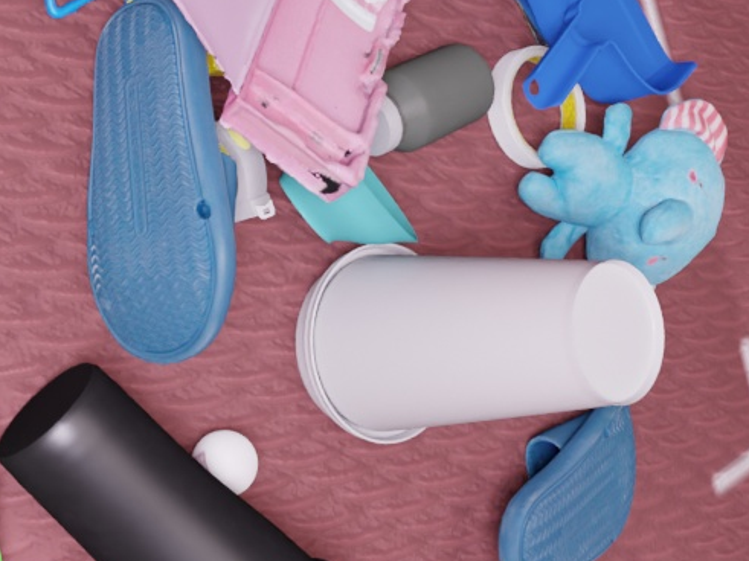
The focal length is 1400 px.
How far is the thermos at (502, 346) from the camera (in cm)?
86.5
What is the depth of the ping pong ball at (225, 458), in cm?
84.4
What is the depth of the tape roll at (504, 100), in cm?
108.1
